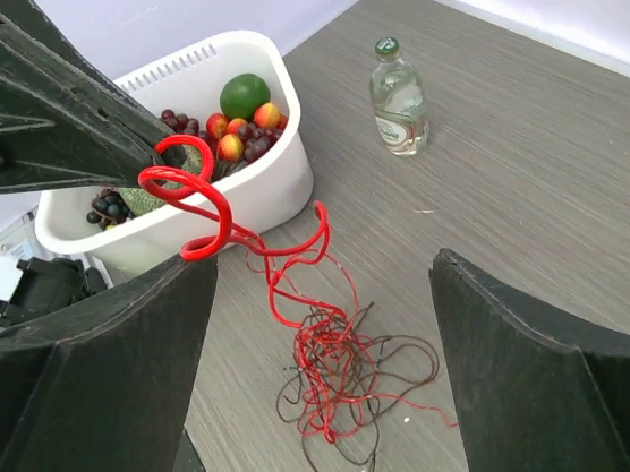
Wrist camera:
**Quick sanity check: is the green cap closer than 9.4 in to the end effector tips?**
No.

